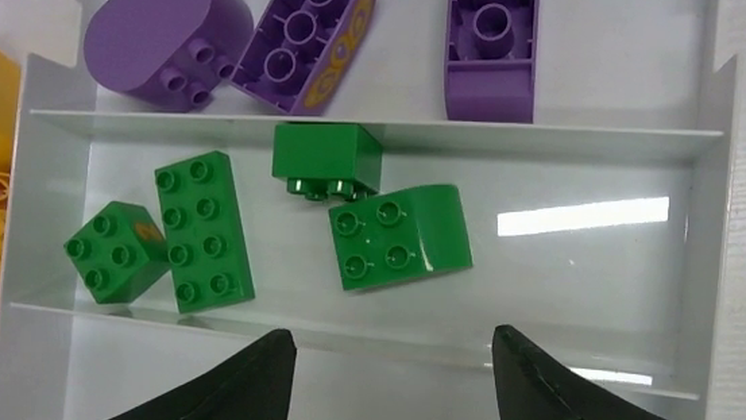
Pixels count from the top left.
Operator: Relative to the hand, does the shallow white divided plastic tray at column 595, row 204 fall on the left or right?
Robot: right
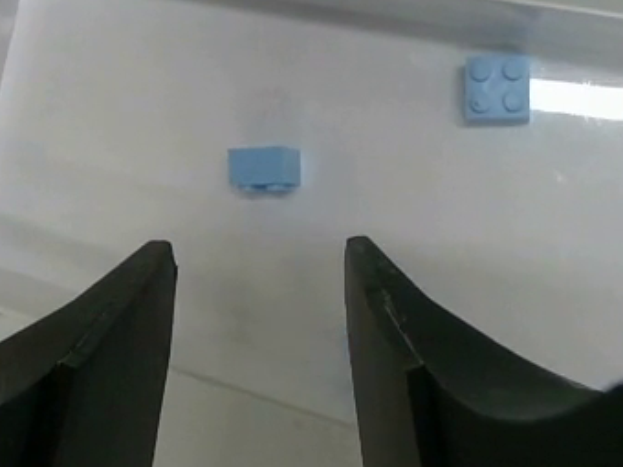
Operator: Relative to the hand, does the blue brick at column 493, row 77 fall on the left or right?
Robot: right
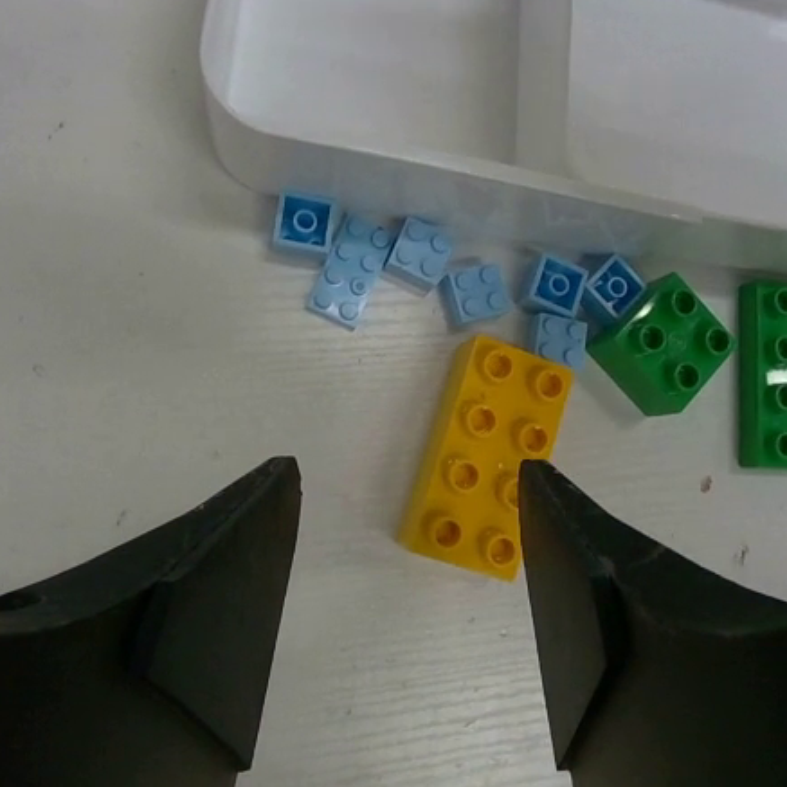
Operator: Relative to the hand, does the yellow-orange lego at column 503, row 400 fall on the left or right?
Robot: right
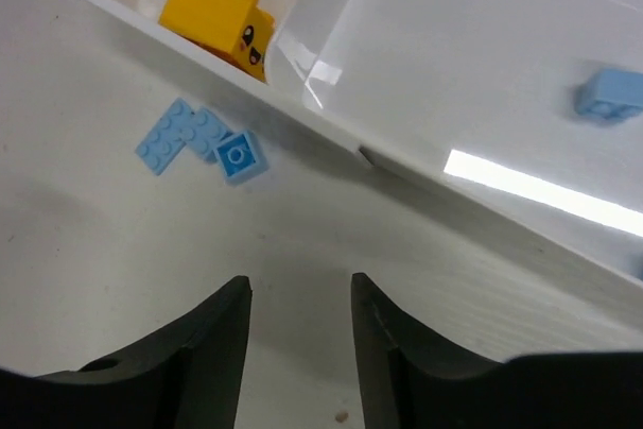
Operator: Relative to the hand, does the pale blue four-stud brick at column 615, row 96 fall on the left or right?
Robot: right
